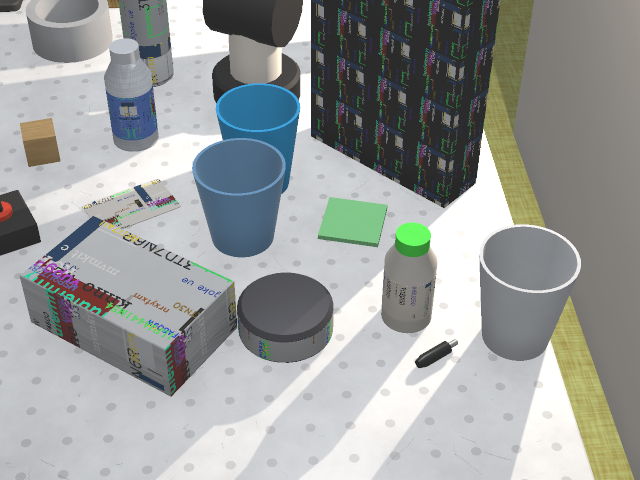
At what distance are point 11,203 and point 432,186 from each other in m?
0.42

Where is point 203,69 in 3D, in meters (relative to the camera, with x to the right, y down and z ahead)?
(-0.139, -0.204, 1.273)

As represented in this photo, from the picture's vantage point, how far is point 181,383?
904mm

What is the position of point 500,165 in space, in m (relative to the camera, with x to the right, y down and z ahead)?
(0.405, -0.167, 2.392)

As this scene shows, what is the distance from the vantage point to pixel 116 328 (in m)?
0.88

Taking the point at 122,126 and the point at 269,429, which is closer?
the point at 269,429

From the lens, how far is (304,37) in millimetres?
1329

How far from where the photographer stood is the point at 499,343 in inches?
36.31

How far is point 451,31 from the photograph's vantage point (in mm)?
956

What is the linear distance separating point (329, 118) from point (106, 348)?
370 millimetres

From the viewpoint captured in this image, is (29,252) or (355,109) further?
(355,109)

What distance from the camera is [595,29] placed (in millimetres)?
1861

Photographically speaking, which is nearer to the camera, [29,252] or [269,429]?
[269,429]

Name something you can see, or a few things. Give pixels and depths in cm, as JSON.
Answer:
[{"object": "bottle", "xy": [409, 280], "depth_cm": 91.1}]

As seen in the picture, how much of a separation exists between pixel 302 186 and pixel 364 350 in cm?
23.6

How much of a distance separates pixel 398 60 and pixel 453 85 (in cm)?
6.5

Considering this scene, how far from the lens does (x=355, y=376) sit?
0.92 metres

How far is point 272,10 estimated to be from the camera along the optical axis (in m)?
1.11
